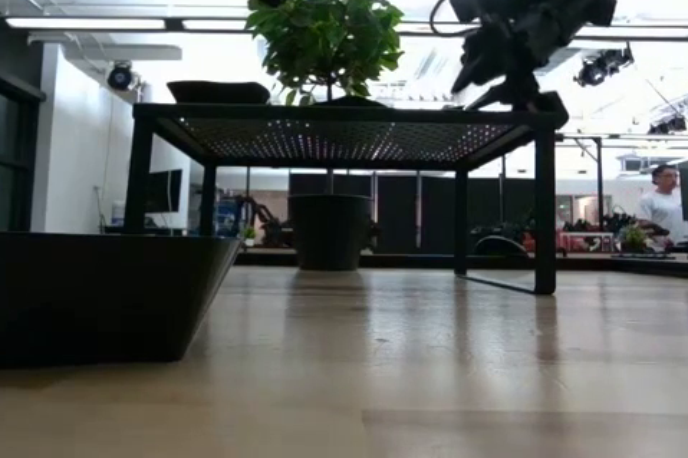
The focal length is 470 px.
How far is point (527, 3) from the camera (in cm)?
55.9
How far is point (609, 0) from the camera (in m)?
0.516
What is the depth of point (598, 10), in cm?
53.4
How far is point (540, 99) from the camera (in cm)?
53.5
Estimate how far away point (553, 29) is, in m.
0.508
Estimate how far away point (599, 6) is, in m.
0.529
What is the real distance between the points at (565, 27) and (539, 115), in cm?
9.6
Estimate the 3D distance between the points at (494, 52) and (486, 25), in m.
0.038
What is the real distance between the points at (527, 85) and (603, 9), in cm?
13.7
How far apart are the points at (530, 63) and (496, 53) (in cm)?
5.7
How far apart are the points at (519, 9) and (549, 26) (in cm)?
7.8
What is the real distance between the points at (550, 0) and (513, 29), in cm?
7.2
